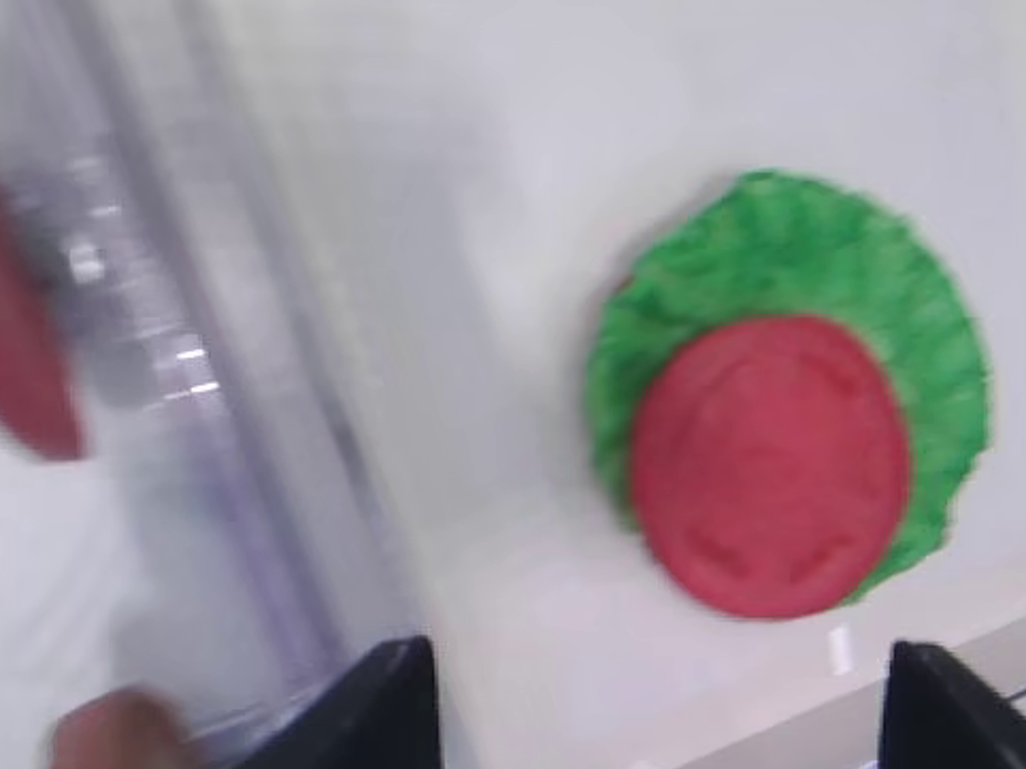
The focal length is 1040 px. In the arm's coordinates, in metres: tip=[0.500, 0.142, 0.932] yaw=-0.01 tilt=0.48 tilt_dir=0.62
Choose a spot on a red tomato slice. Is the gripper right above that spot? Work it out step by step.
Red tomato slice: pixel (769, 456)
Spot straight below the gripper: (417, 503)
Offset right in the image ≈ 0.076 m
Offset up in the image ≈ 0.012 m
Image right, in the arm's axes = (cos(yaw), sin(yaw)) = (cos(-0.01), sin(-0.01)) = (1.000, -0.010)
Image up, in the arm's axes = (-sin(yaw), cos(yaw)) = (0.010, 1.000)
Move = offset right × image right + offset up × image up = 0.076 × (1.000, -0.010) + 0.012 × (0.010, 1.000) = (0.076, 0.011) m
Target = tip + move = (0.500, 0.142) + (0.076, 0.011) = (0.576, 0.153) m
Distance to move = √(0.076² + 0.011²) = 0.077 m
Lined up (within 0.02 m)? 0.077 ≥ 0.02, so no
